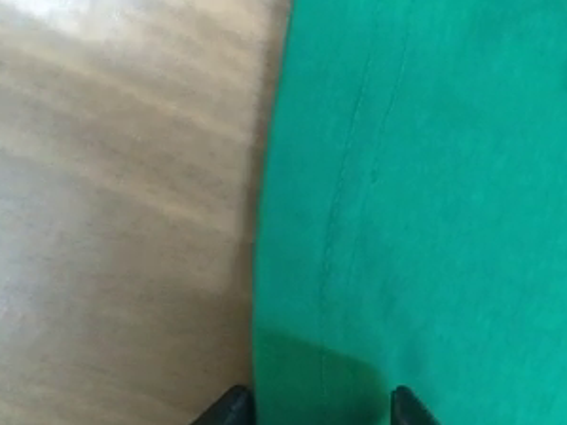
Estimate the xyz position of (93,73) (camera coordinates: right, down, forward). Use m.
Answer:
(-0.032, -0.024, 0.135)

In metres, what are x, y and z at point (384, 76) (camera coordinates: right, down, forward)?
(0.019, -0.025, 0.142)

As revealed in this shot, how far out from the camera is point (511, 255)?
0.152 metres

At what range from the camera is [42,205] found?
0.452ft

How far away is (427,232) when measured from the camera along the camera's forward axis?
149 millimetres

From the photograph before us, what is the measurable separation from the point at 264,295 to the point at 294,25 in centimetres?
5.0

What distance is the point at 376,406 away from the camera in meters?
0.153

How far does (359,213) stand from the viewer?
146 mm

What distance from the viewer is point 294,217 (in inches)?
5.64

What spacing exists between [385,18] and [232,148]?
1.45 inches

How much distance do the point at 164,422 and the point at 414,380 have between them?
53mm

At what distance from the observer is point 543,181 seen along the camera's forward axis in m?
0.150

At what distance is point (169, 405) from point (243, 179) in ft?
0.156

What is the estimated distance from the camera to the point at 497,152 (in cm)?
14.8

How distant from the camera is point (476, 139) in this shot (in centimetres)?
14.7

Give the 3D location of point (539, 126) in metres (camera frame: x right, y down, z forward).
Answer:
(0.051, -0.017, 0.148)

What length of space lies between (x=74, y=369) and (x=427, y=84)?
8.7 cm

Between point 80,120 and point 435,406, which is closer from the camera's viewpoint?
point 80,120

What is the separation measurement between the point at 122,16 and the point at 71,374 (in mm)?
66
